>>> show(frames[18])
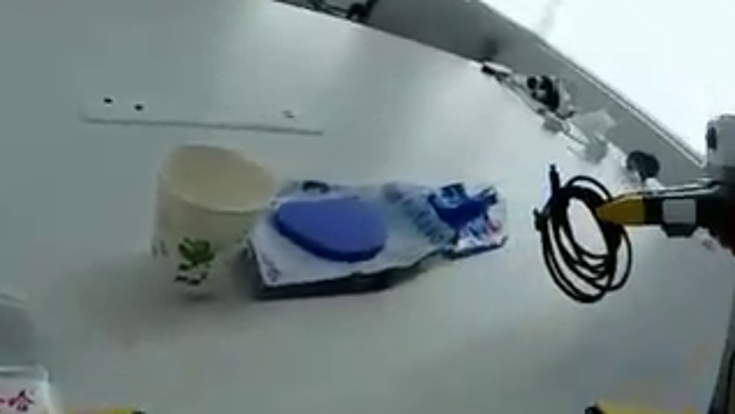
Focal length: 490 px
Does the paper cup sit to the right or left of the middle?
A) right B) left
B)
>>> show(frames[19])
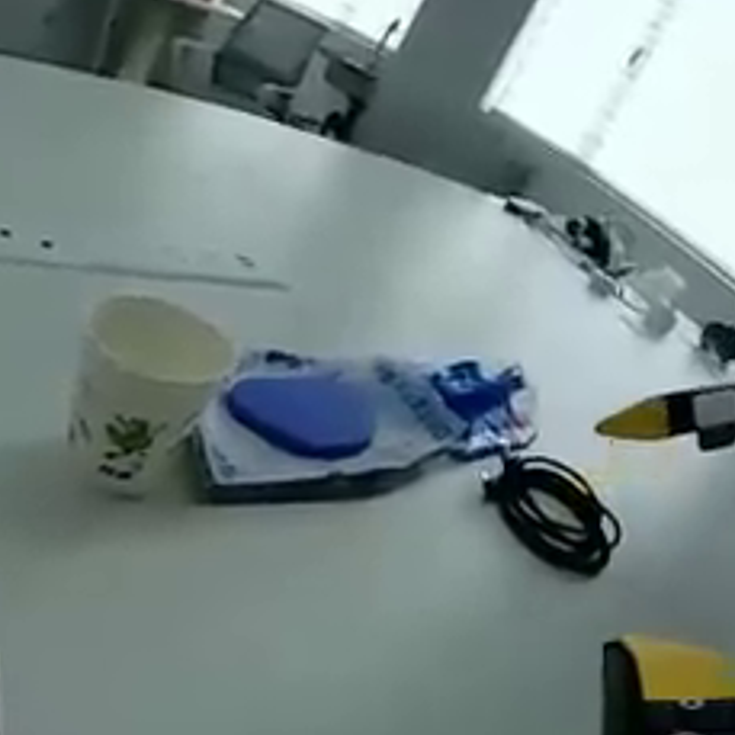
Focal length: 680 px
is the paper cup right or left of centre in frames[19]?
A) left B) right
A)
